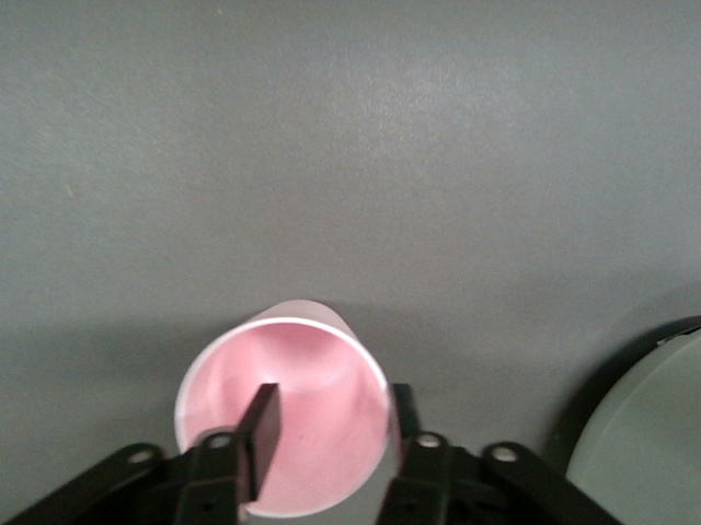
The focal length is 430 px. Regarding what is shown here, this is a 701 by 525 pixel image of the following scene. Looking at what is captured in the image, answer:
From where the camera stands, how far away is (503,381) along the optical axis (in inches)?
9.85

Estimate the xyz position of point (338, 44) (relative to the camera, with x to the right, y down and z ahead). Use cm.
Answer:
(-0.8, -11.6, 22.1)

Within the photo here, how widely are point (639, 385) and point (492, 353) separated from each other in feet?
0.252

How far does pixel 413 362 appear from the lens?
0.243 metres

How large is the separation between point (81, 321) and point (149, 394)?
2.05 inches

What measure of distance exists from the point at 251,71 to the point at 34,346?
0.181 meters

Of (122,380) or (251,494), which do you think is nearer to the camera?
(251,494)

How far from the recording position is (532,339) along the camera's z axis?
25.0 cm

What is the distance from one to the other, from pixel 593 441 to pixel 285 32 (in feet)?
0.899

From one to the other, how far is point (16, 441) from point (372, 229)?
0.218 m

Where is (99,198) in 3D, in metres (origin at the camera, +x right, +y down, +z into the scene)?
(-0.129, -0.033, 0.214)

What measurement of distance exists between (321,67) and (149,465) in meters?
0.195

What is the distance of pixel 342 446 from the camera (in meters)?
0.173

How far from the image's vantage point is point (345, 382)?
0.680 feet

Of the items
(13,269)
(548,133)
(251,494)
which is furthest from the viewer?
(548,133)

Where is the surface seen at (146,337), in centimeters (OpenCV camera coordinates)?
(-11.0, 3.9, 22.3)

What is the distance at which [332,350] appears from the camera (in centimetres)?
22.0

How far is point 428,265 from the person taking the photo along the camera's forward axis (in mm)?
238

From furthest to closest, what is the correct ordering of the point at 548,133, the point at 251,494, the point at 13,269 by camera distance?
the point at 548,133, the point at 13,269, the point at 251,494

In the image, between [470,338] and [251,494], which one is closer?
[251,494]

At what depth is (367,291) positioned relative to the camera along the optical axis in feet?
0.772

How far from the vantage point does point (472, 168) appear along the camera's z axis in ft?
0.775

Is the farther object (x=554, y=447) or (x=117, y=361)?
(x=554, y=447)
